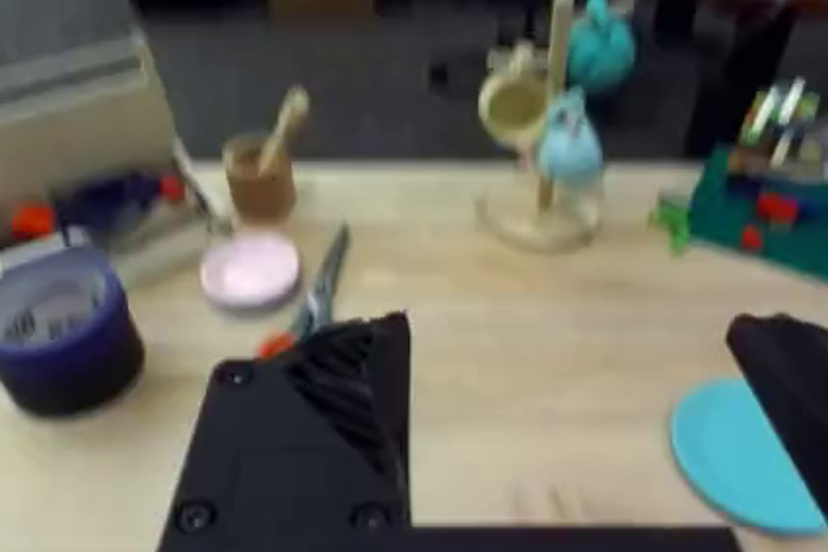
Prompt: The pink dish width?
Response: 7.9 cm

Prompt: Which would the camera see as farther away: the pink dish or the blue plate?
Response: the pink dish

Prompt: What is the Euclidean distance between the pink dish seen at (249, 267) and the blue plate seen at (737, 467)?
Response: 39.2 cm

